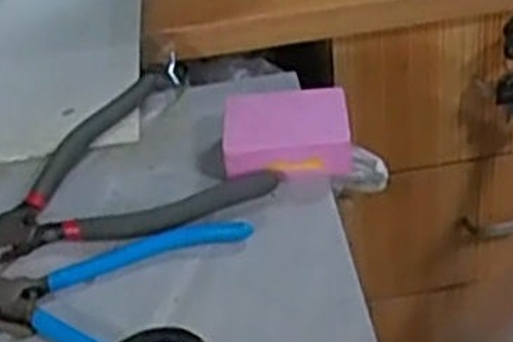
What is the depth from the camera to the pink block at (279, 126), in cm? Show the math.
Edge pixels: (222, 133), (351, 133)
Physical size across the line of sight: about 7.8 cm
Apparent size = 351 - 222 = 129 px
Focal length: about 950 px
Depth = focal length * physical size / apparent size = 950 * 7.8 / 129 = 57.4 cm
